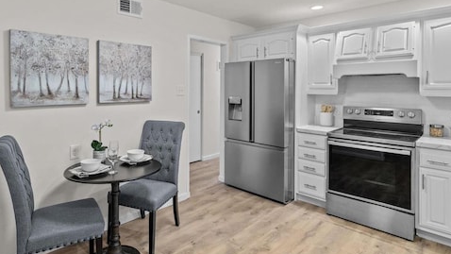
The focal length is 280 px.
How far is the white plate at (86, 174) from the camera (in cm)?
219.3
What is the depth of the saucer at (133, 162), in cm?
251.4
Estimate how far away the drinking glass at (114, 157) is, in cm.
249.4
